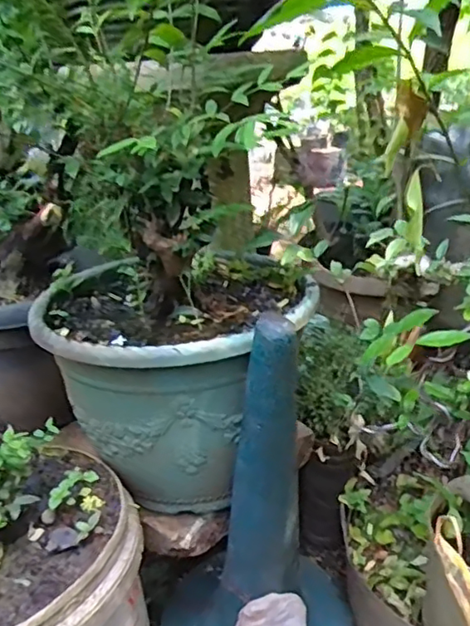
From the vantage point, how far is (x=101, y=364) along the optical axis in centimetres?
59.1

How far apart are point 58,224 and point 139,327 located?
28.5cm

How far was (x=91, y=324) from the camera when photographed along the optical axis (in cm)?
69.3

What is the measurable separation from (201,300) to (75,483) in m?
0.250

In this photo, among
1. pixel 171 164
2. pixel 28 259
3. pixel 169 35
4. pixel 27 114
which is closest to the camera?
pixel 169 35

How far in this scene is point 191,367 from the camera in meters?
0.579

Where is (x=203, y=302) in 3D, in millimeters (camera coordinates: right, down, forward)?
(-37, -10, 713)

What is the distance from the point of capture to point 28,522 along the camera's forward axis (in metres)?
0.611

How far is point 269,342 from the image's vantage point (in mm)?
545

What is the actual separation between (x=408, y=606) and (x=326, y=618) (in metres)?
0.137

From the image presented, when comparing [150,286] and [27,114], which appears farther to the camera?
[27,114]

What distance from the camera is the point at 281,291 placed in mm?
738

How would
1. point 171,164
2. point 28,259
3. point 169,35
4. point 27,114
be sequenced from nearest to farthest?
point 169,35 < point 171,164 < point 28,259 < point 27,114

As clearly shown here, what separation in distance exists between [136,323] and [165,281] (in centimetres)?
5.9

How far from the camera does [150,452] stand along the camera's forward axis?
24.93 inches

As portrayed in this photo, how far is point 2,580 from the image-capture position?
55.1 cm

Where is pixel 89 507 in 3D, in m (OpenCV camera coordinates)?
(-0.152, 0.203, 0.606)

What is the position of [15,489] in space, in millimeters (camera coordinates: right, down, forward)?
(-226, 182, 601)

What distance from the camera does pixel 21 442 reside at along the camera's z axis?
0.596 meters

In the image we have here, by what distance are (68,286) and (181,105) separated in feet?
0.833

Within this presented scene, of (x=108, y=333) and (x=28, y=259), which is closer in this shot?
(x=108, y=333)

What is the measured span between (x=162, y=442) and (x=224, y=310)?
176 millimetres

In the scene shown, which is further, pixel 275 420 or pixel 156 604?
pixel 156 604
